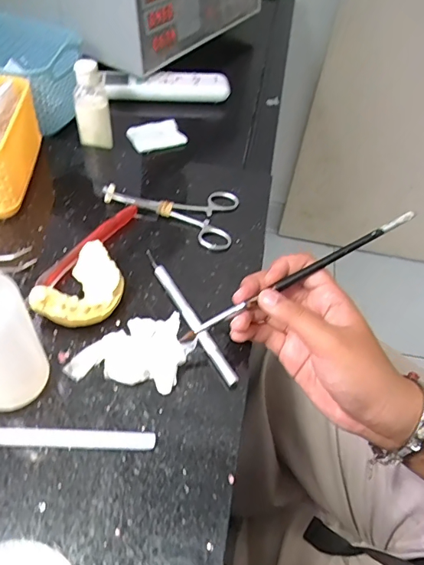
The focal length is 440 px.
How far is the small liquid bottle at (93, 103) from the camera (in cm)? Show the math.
Edges: (86, 58), (96, 147)
Real span parallel to the image plane: about 9.2 cm
Apparent span = sqrt((96 - 86)^2 + (147 - 58)^2) = 90 px
Depth = focal length * real span / apparent span = 440 * 9.2 / 90 = 45.0 cm
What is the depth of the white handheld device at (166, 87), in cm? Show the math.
Edges: (104, 85), (230, 88)
Real span parallel to the image plane: about 16.3 cm
Apparent span = sqrt((230 - 104)^2 + (88 - 85)^2) = 126 px
Depth = focal length * real span / apparent span = 440 * 16.3 / 126 = 56.9 cm
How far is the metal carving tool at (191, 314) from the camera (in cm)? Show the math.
Edges: (146, 252), (235, 385)
Real span parallel to the image plane: about 12.1 cm
Apparent span = sqrt((235 - 146)^2 + (385 - 252)^2) = 160 px
Depth = focal length * real span / apparent span = 440 * 12.1 / 160 = 33.3 cm
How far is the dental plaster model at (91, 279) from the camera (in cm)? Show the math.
Edges: (33, 311), (107, 250)
Real span parallel to the image plane: about 7.0 cm
Apparent span = sqrt((107 - 33)^2 + (311 - 250)^2) = 96 px
Depth = focal length * real span / apparent span = 440 * 7.0 / 96 = 32.1 cm
